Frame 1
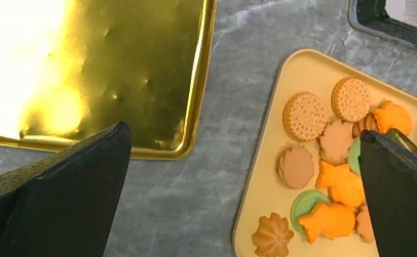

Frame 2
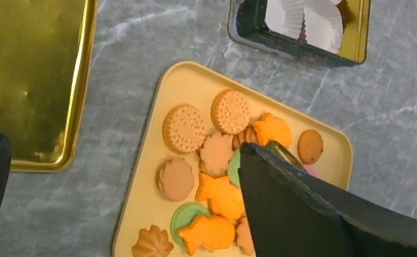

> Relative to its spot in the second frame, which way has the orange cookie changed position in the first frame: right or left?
right
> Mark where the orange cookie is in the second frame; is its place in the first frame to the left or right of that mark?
right
